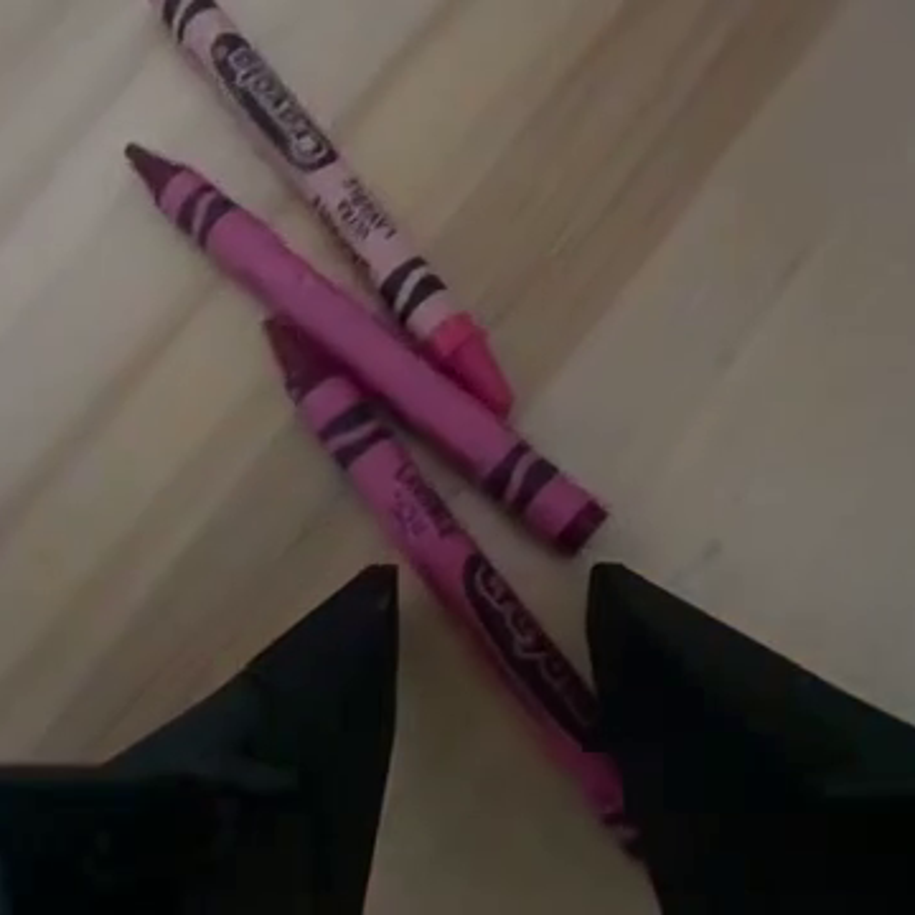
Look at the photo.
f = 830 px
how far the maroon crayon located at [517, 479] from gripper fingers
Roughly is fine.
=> 2 cm.
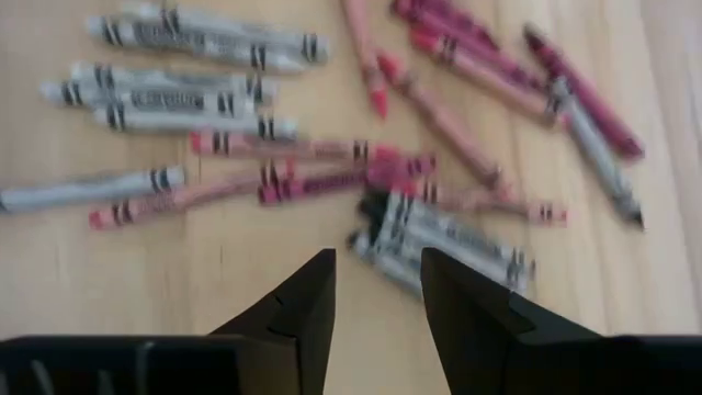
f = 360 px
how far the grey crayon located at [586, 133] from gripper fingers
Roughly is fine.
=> 14 cm.
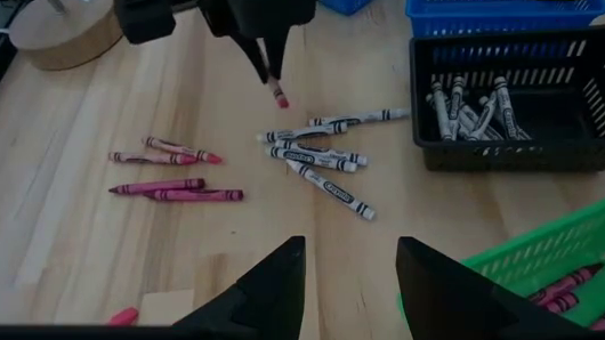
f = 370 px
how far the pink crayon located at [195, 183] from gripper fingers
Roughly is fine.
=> 24 cm.
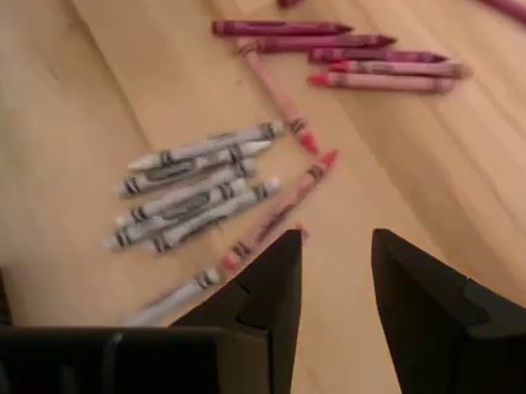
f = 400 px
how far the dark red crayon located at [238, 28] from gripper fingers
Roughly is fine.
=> 19 cm.
